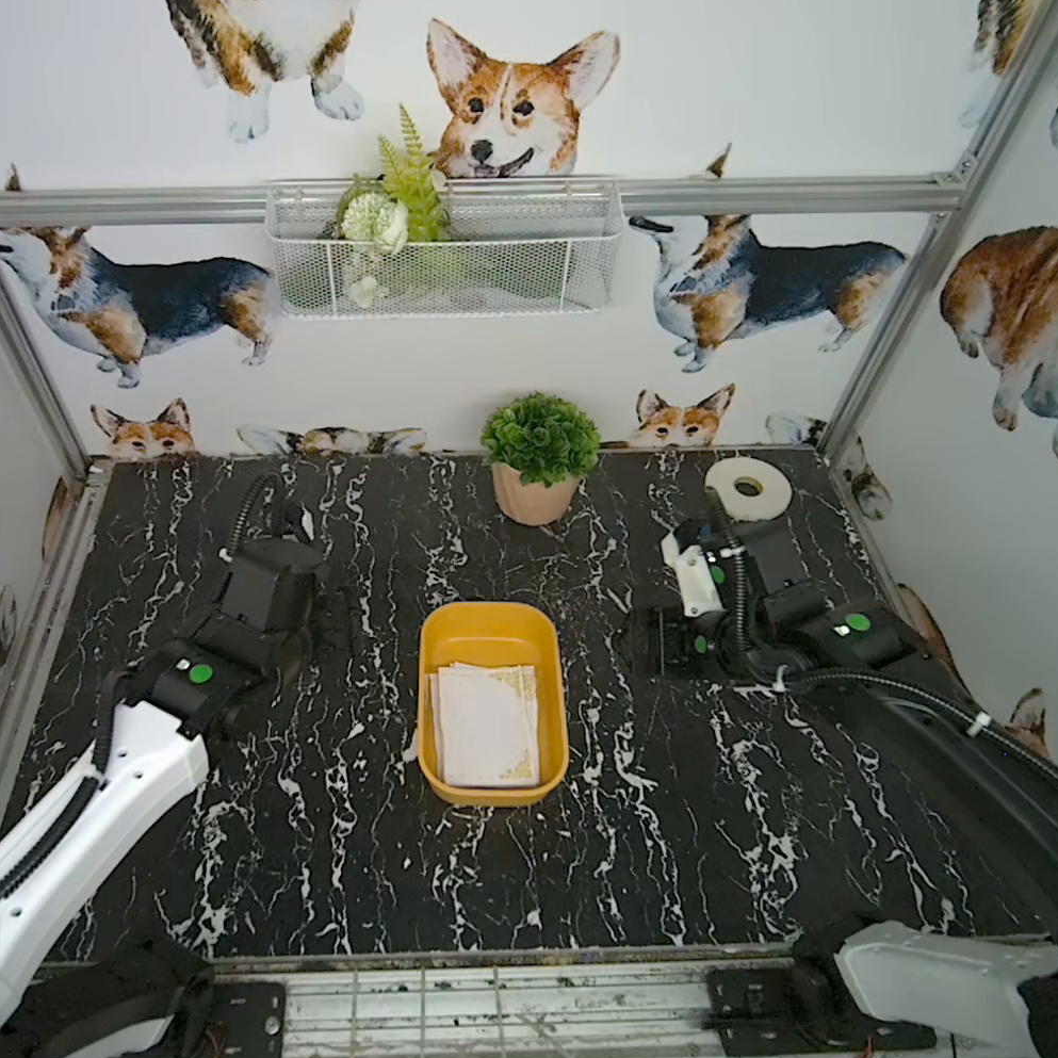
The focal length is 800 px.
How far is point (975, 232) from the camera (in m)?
0.972
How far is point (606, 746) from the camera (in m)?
0.934
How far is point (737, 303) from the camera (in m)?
1.094
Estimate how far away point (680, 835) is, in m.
0.868
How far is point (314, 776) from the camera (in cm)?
91.6
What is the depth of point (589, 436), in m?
1.043
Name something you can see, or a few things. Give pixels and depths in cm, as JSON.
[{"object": "artificial fern with flower", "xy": [408, 200], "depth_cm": 83.0}, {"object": "potted green plant", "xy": [537, 445], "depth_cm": 101.2}]
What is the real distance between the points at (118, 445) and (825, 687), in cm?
106.2
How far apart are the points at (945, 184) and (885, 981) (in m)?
0.854
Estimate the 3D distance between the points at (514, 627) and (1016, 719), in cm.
58.3
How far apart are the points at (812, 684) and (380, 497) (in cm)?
74.0
